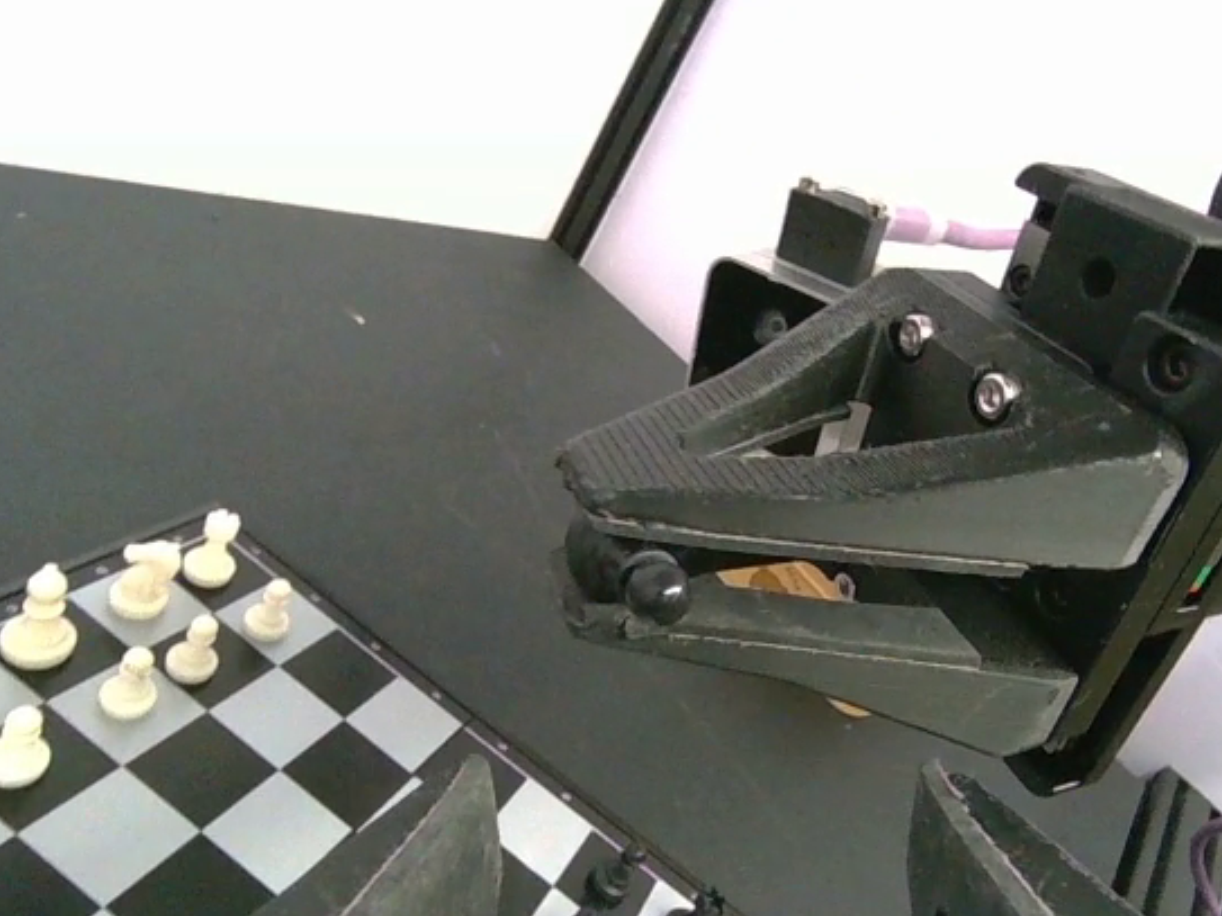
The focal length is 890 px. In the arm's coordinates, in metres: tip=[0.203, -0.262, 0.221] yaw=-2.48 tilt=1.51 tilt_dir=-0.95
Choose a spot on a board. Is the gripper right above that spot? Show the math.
Board: at (226, 759)
Going straight down, the gripper lands: below the image
Offset right in the image ≈ -0.071 m
Offset up in the image ≈ 0.137 m
Image right, in the arm's axes = (cos(yaw), sin(yaw)) = (cos(-2.48), sin(-2.48)) = (-0.789, -0.614)
Image up, in the arm's axes = (-sin(yaw), cos(yaw)) = (0.614, -0.789)
Move = offset right × image right + offset up × image up = -0.071 × (-0.789, -0.614) + 0.137 × (0.614, -0.789) = (0.140, -0.064) m
Goal = tip + move = (0.203, -0.262) + (0.140, -0.064) = (0.343, -0.326) m
Distance to move = √(0.140² + (-0.064)²) = 0.154 m
Lined up (within 0.02 m)? 0.154 ≥ 0.02, so no
